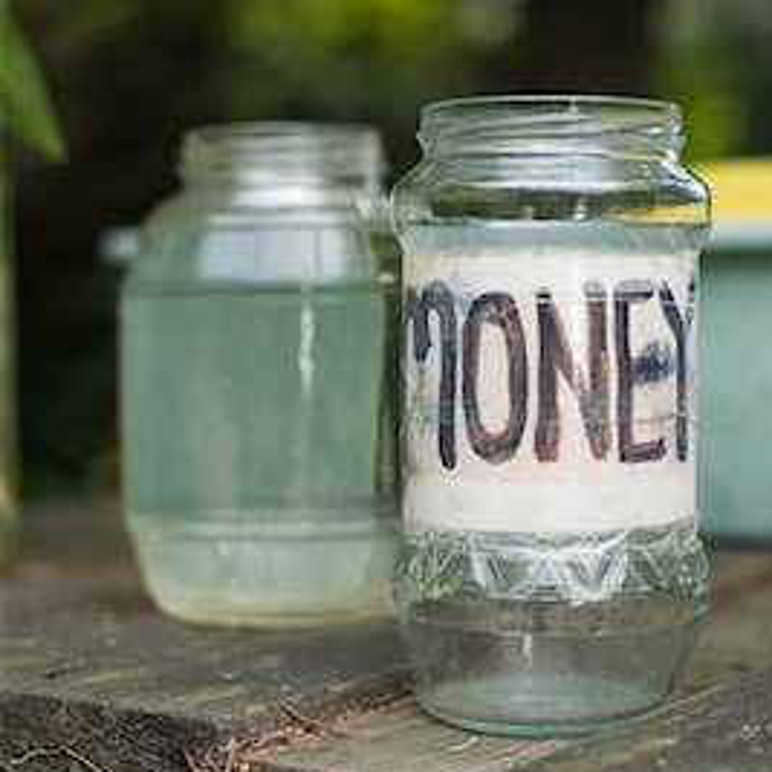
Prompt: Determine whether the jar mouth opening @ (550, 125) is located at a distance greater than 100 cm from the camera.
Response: nope

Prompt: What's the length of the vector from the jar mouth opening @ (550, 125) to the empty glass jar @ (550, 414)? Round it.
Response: roughly 8 cm

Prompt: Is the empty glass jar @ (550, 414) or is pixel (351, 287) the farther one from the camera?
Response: pixel (351, 287)

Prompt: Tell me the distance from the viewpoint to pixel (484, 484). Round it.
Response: roughly 78 cm

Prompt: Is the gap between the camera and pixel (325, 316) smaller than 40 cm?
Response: nope

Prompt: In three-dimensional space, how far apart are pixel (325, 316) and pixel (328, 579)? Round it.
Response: roughly 9 cm

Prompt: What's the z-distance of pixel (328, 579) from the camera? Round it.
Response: roughly 96 cm

